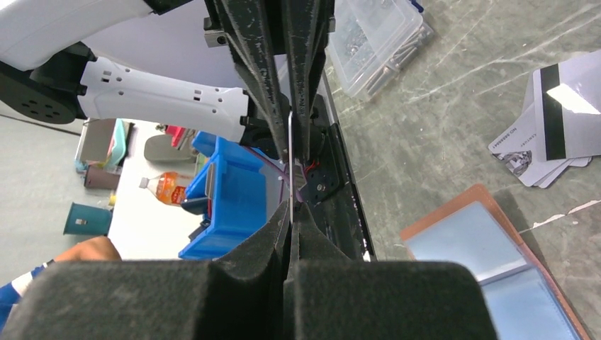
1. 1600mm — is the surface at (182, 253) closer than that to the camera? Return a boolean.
true
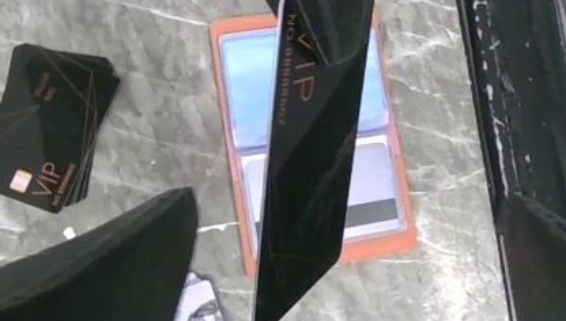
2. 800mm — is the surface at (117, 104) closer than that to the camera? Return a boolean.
true
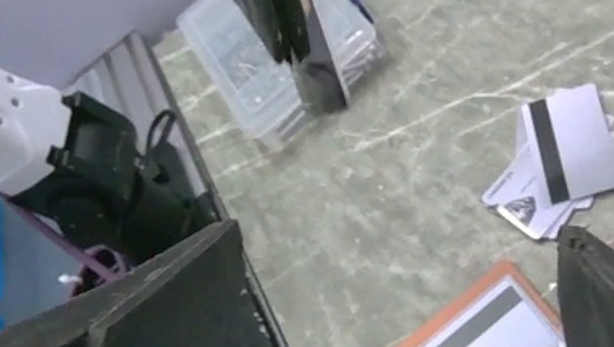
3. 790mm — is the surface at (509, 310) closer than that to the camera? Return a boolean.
true
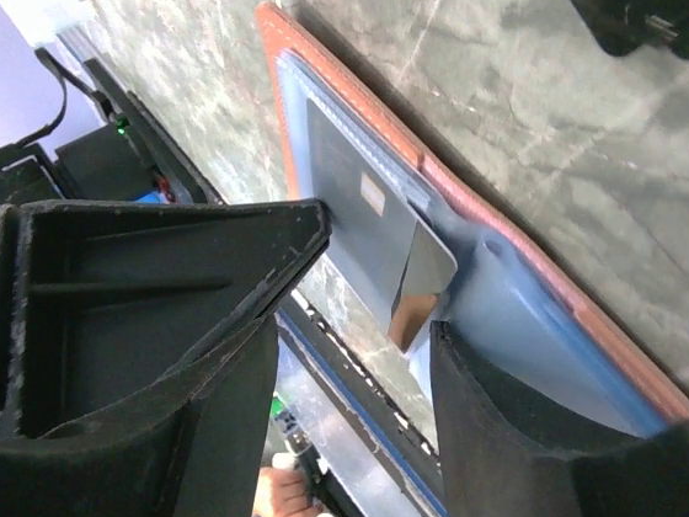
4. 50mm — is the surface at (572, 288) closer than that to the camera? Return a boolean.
false
